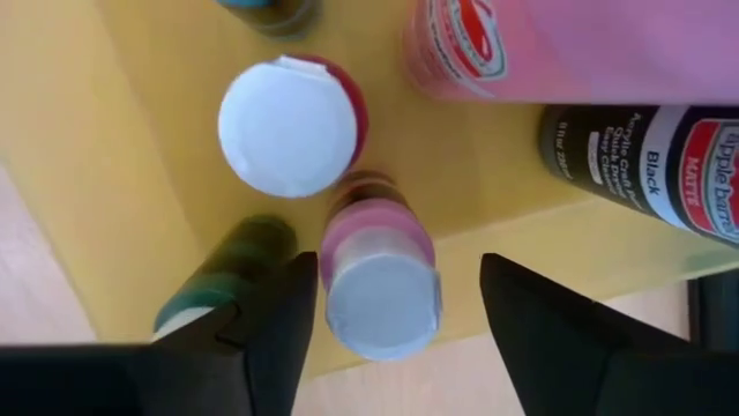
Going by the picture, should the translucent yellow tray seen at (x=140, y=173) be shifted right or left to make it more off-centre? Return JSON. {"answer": "left"}
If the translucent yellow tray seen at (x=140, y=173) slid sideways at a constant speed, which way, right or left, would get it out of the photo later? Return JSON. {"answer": "right"}
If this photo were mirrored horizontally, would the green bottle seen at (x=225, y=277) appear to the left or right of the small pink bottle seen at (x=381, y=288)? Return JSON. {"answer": "right"}
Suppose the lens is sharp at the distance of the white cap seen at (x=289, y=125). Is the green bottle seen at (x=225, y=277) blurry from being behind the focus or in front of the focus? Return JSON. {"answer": "behind the focus"}
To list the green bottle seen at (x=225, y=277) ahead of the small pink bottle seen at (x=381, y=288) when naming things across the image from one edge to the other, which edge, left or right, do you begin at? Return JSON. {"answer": "left"}
